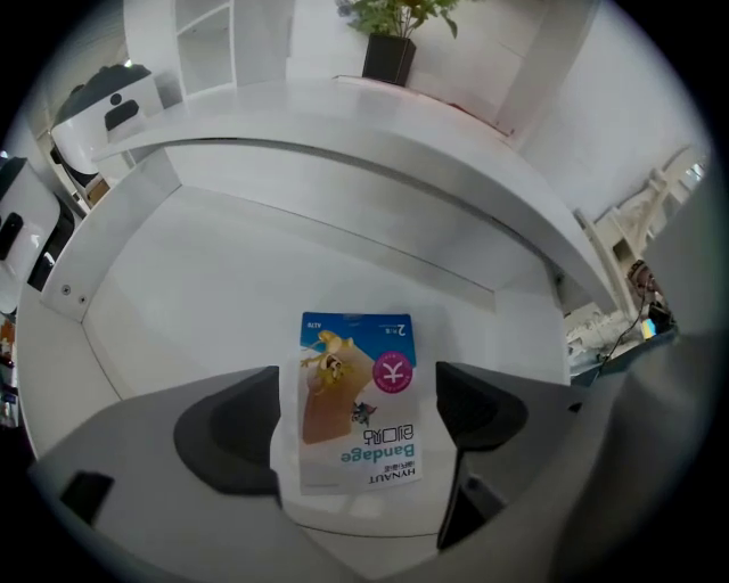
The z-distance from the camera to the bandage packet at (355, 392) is 110 millimeters.
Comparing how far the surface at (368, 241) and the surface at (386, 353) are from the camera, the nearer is the surface at (386, 353).
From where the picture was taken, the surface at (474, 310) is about 180 millimeters away.
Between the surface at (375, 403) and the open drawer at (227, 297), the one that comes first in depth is the surface at (375, 403).
